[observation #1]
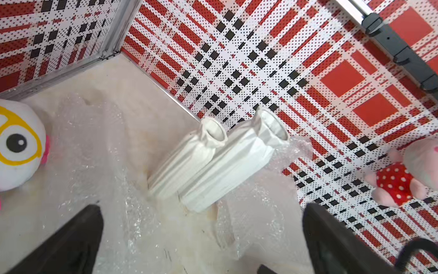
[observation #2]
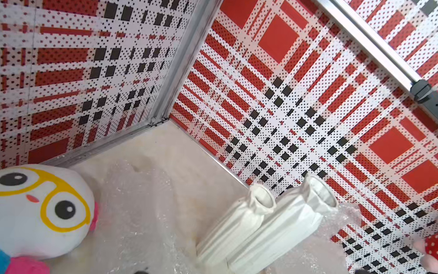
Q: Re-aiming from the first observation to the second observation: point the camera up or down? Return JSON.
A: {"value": "up"}
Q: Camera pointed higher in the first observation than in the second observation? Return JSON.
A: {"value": "no"}
